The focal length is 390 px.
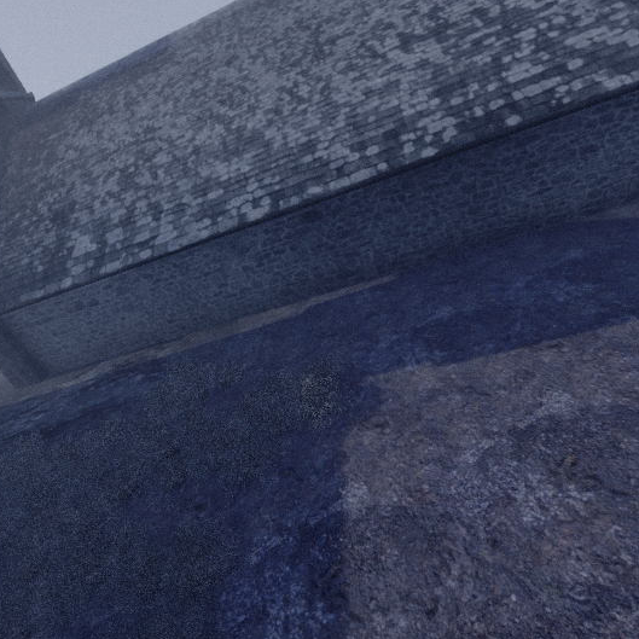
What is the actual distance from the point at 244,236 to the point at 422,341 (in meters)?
5.90

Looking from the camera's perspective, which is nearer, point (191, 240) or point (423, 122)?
point (423, 122)

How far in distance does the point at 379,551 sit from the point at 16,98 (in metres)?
20.5

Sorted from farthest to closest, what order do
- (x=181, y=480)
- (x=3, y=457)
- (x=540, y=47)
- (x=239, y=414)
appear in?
(x=3, y=457) → (x=540, y=47) → (x=239, y=414) → (x=181, y=480)

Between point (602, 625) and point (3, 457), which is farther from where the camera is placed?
point (3, 457)

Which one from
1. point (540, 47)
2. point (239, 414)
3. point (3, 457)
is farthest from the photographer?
point (3, 457)

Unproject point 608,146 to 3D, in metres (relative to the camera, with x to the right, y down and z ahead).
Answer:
(6.99, -4.21, 9.26)

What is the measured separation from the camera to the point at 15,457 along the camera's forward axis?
961cm

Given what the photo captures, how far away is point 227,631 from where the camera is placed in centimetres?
465

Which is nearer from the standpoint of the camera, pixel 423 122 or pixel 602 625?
pixel 602 625

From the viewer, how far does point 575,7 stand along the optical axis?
9.30 m

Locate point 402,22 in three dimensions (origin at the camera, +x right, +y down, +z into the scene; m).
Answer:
(2.43, -8.72, 10.80)

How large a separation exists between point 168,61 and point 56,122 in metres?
5.18

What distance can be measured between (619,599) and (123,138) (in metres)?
16.1

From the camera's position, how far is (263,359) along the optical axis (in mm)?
9896

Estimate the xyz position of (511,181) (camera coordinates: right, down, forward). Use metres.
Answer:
(4.92, -3.56, 9.80)

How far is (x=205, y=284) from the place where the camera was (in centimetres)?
1194

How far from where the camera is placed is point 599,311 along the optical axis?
7.17 meters

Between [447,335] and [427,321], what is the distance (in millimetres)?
739

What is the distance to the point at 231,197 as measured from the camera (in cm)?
1102

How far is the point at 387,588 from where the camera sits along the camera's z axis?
470 centimetres

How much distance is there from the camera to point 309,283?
11.7 meters

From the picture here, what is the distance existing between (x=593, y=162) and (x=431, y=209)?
395 centimetres
